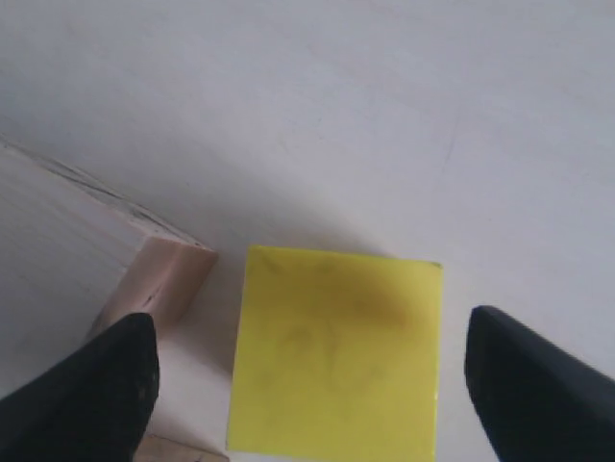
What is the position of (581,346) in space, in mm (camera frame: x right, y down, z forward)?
(109, 53, 188)

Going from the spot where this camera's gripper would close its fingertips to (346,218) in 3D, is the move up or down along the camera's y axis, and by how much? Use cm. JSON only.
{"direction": "up", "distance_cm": 3.1}

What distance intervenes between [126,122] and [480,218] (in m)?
0.16

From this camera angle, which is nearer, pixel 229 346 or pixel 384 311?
pixel 384 311

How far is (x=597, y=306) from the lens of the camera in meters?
0.19

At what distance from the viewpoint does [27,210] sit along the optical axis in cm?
13.2

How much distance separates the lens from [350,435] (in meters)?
0.13

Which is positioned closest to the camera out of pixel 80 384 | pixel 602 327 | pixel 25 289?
pixel 80 384

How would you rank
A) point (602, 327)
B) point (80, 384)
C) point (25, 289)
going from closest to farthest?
point (80, 384), point (25, 289), point (602, 327)

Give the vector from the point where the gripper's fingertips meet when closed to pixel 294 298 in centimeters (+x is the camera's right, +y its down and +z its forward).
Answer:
(-0.5, -0.8, 2.1)

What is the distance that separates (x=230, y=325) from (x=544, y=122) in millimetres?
160

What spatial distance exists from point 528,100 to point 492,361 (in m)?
0.14

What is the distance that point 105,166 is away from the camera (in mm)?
218

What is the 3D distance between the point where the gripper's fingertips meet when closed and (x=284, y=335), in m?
0.02

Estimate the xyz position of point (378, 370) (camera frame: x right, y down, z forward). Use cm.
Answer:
(2.1, 4.5, 13.6)

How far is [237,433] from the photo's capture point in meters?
0.14

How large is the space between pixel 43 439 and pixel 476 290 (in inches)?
6.56

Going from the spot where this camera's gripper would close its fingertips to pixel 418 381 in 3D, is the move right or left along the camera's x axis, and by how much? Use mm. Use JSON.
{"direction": "right", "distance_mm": 30}

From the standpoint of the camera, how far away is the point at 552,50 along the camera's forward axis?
8.25 inches

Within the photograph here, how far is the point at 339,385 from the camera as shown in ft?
0.45

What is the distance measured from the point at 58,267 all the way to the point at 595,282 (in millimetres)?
194

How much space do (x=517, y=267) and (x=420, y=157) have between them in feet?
0.20

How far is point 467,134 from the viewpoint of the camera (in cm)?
20.6

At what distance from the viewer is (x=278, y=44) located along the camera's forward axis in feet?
0.72

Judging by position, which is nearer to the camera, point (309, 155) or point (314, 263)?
point (314, 263)

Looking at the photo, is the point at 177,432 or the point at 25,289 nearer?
the point at 25,289

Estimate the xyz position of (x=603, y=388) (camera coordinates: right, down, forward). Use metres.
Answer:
(0.052, 0.030, 0.083)
